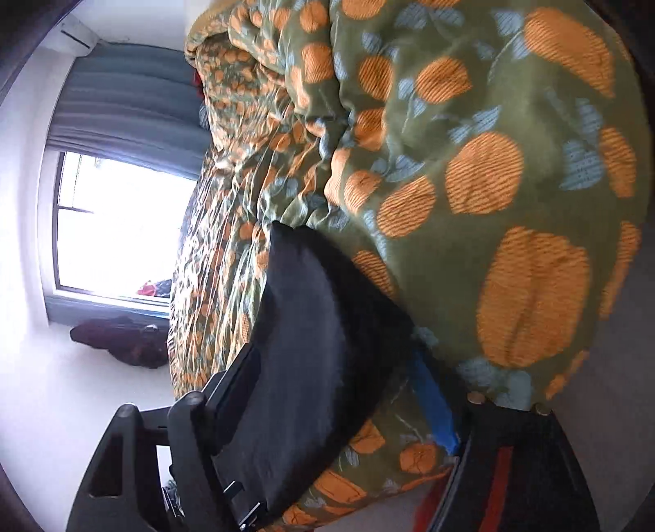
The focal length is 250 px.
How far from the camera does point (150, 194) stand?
2.14m

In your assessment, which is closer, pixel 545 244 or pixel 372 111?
pixel 545 244

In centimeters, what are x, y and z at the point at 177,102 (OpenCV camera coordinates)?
(-135.6, -157.4, 148.6)

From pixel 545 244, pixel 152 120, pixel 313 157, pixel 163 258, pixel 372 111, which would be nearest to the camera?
pixel 545 244

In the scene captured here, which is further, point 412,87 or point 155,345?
point 155,345

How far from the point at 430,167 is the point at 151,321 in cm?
338.7

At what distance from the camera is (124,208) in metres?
2.04

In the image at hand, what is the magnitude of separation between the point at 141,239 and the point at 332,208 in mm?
3219

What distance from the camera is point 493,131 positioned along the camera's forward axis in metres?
0.07

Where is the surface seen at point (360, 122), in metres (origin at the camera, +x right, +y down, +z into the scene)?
(0.020, -0.111, 0.150)

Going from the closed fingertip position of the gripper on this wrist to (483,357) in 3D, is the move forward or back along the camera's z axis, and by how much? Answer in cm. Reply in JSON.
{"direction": "back", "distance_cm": 4.8}

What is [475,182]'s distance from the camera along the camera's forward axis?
0.252ft

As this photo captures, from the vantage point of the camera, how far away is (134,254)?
2475 mm

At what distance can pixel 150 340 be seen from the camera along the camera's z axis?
2.25m

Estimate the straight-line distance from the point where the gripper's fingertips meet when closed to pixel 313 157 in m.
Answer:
0.19

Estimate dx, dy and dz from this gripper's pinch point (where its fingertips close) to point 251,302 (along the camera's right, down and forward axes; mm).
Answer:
(-98, -11, 165)

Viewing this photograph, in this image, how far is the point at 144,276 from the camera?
279.8 centimetres

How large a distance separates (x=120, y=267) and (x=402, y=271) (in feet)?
12.10

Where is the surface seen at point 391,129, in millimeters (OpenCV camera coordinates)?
(35, -87, 123)

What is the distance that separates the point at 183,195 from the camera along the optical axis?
2.32 metres

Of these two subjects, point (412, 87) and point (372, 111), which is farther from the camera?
point (372, 111)

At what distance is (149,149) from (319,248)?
230.1 cm

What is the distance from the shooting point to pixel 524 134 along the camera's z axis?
0.194 feet

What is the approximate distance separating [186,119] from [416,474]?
2.52 m

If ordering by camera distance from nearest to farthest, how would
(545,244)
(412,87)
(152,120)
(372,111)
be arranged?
(545,244) → (412,87) → (372,111) → (152,120)

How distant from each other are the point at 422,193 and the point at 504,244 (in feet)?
0.13

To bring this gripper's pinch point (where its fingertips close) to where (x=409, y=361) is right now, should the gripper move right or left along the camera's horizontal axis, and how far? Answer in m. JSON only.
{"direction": "right", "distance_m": 0.034}
